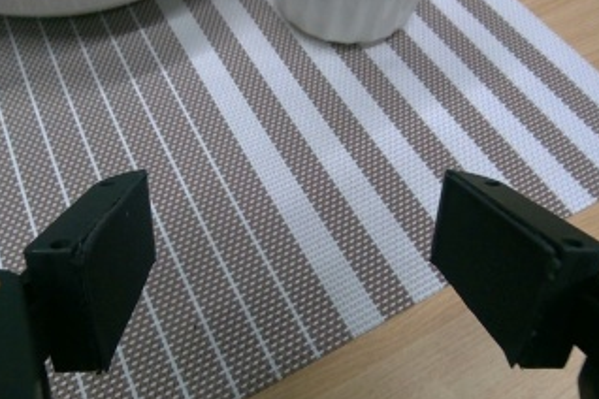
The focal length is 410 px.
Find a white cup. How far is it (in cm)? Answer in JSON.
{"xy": [343, 14], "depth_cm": 16.2}
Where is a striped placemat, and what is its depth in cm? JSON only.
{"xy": [294, 136], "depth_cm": 15.4}
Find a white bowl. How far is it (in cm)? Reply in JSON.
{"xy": [68, 4], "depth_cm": 15.2}
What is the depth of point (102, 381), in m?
0.116
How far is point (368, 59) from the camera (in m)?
0.171
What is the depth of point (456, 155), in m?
0.151
